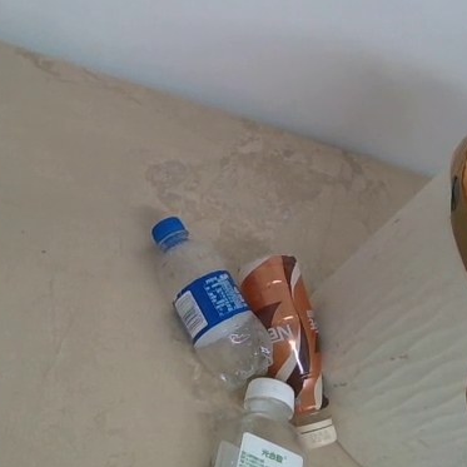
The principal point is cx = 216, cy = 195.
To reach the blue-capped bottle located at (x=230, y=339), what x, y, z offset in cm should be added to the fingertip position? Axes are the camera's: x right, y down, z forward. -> (1.1, 8.0, 29.3)
